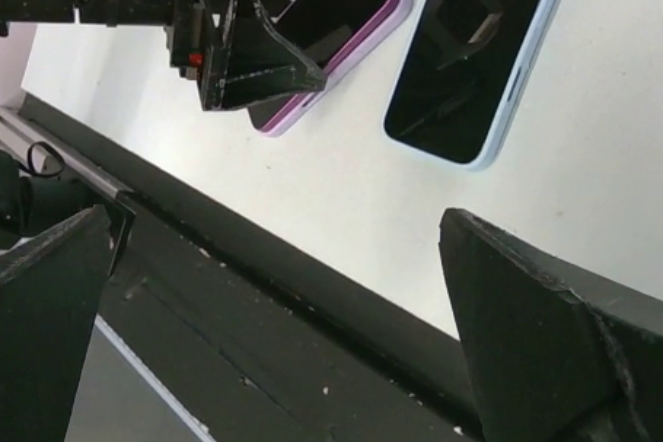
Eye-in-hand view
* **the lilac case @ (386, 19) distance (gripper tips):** 0.25 m.
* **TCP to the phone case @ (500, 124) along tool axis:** 0.12 m.
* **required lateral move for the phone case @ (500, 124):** Right.
